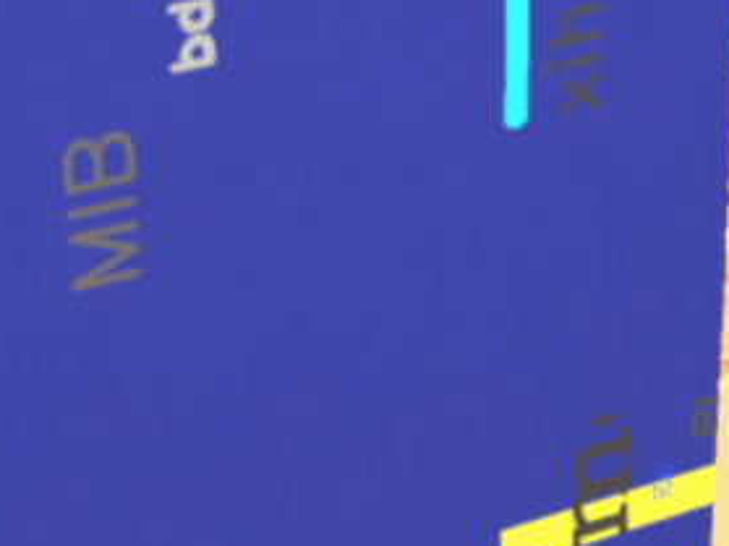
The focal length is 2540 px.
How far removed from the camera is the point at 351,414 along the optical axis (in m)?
0.260

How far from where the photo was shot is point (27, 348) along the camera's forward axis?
0.238 metres

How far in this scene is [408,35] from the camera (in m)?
0.246

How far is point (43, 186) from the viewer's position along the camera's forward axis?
23.2 cm

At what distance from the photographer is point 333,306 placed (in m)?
0.254

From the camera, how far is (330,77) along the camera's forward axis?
24.4 centimetres

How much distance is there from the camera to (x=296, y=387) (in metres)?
0.255

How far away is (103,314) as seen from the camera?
0.789ft
